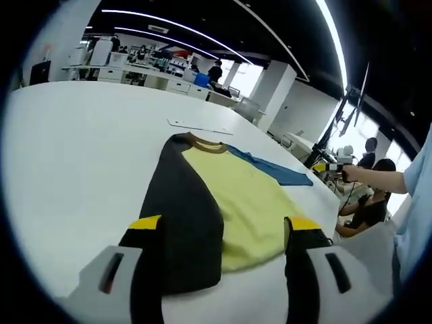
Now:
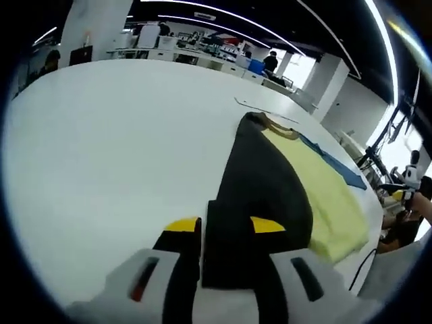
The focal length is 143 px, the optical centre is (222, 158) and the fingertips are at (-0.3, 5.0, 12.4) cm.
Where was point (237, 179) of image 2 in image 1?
[155, 203]
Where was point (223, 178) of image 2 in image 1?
[143, 204]
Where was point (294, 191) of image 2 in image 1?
[207, 205]
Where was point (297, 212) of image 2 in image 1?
[209, 225]
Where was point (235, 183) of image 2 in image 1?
[153, 206]
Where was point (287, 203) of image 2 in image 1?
[200, 218]
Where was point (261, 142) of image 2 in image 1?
[178, 164]
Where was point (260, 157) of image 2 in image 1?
[175, 177]
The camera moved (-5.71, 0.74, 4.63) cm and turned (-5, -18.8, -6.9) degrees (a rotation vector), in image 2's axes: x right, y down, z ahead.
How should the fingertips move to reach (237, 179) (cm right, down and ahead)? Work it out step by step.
Match in image 1: (155, 203)
Lens distortion: too large to triangulate
Depth by eye ≈ 17.0 cm
Right of the camera = (x − centre x) × depth ÷ focal length = (237 − 222) × 17.0 ÷ 143 = 1.8 cm
Down from the camera = (y − centre y) × depth ÷ focal length = (179 − 158) × 17.0 ÷ 143 = 2.5 cm
From the fingertips = (right, down, depth) − fingertips = (1.8, 2.5, 17.0) − (-0.3, 5.0, 12.4) = (2.1, -2.5, 4.6) cm
Between the fingers? no
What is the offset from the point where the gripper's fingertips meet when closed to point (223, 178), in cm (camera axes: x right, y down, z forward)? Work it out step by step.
Match in image 1: (143, 204)
Lens distortion: too large to triangulate
Depth by eye ≈ 17.4 cm
Right of the camera = (x − centre x) × depth ÷ focal length = (223 − 222) × 17.4 ÷ 143 = 0.1 cm
Down from the camera = (y − centre y) × depth ÷ focal length = (178 − 158) × 17.4 ÷ 143 = 2.4 cm
From the fingertips = (right, down, depth) − fingertips = (0.1, 2.4, 17.4) − (-0.3, 5.0, 12.4) = (0.4, -2.6, 5.0) cm
Between the fingers? no
